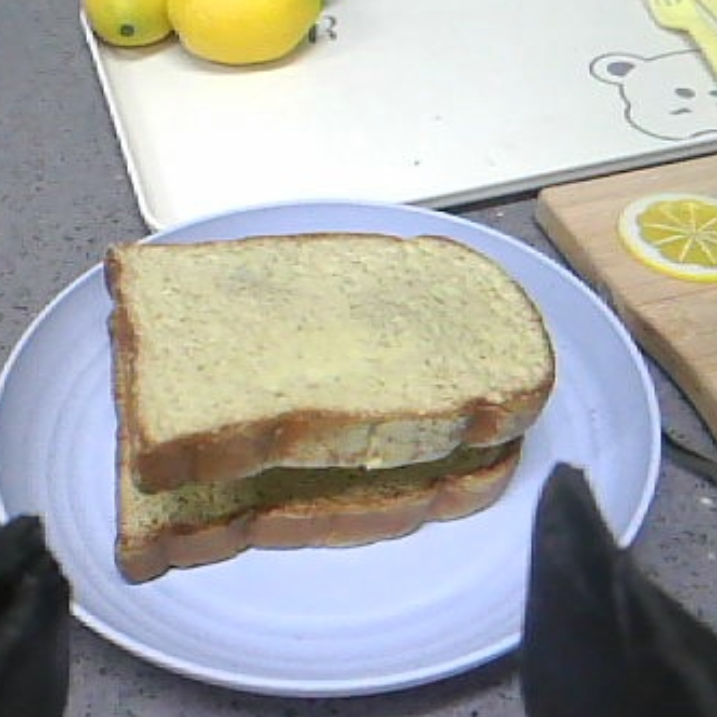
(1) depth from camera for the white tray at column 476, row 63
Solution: Approx. 58.5 cm
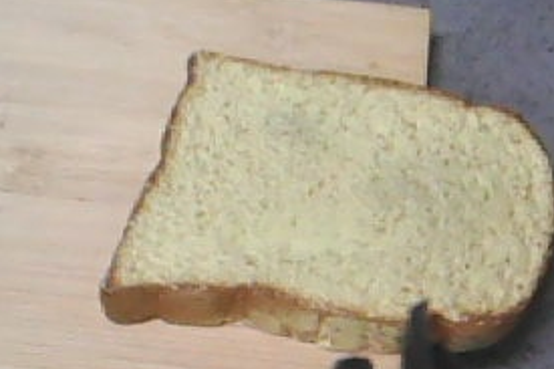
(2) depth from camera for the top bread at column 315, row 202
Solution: Approx. 33.8 cm
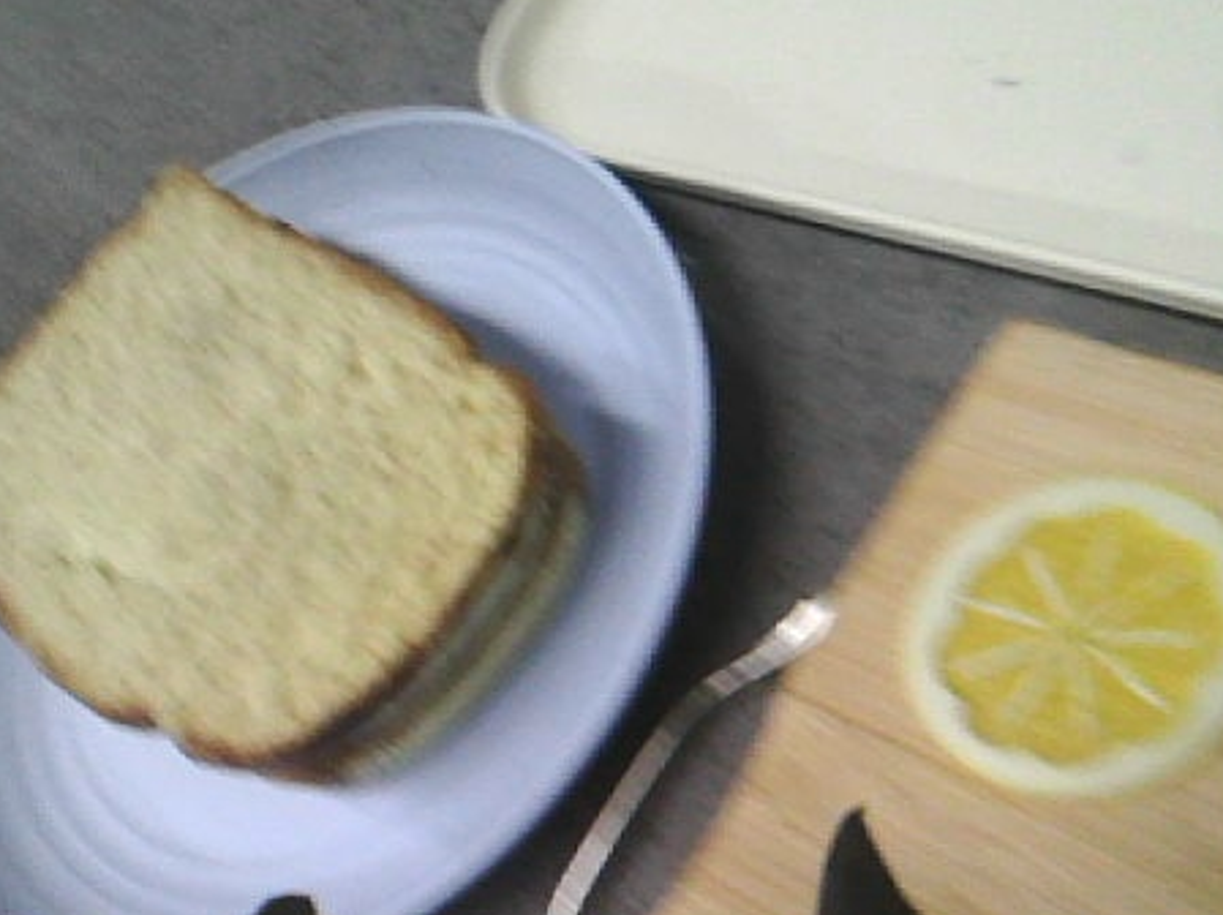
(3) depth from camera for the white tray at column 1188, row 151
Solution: Approx. 26.6 cm
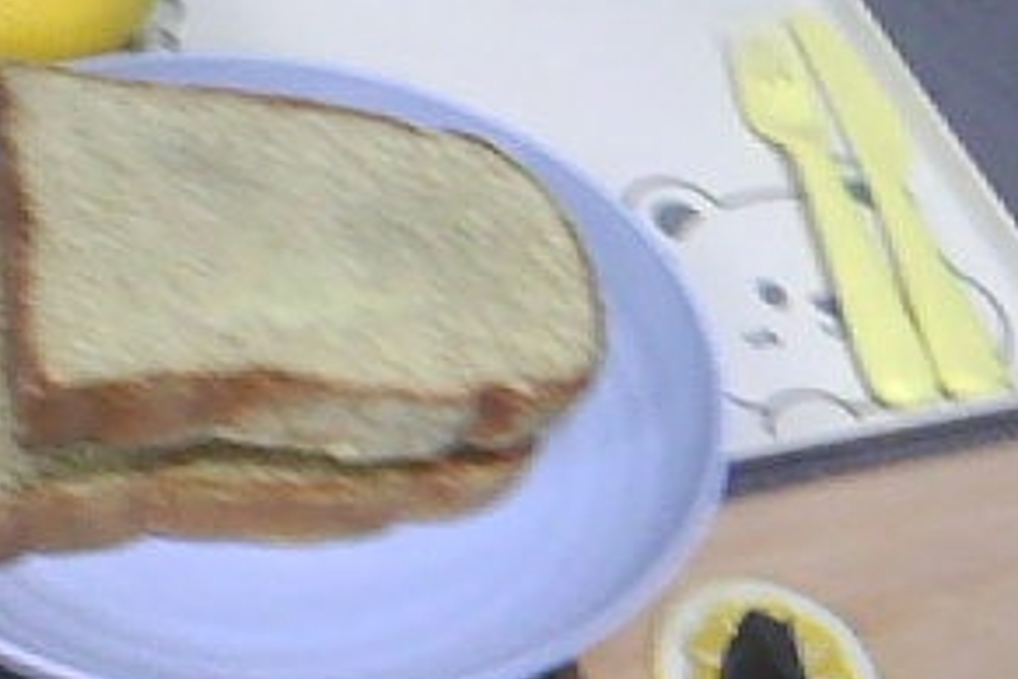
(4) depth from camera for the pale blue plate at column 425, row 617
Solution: Approx. 38.6 cm
